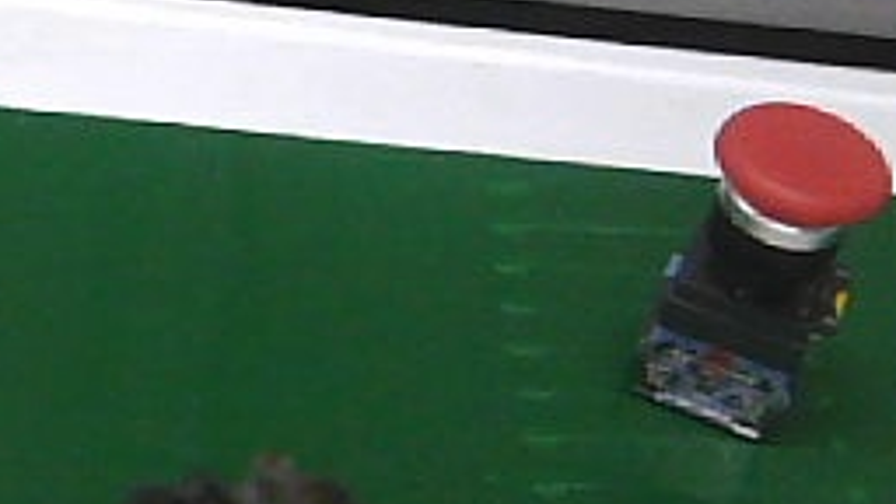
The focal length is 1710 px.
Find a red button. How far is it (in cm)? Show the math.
Pixel: (799, 166)
Opposite edges: (719, 164), (887, 164)
Size in pixels = 887 - 719 = 168 px
True size ≈ 3.8 cm
Distance from the camera = focal length · true size / size in pixels = 1710 · 3.8 / 168 = 38.7 cm
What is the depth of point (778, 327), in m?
0.391
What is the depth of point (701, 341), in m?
0.402
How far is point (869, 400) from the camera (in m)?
0.426
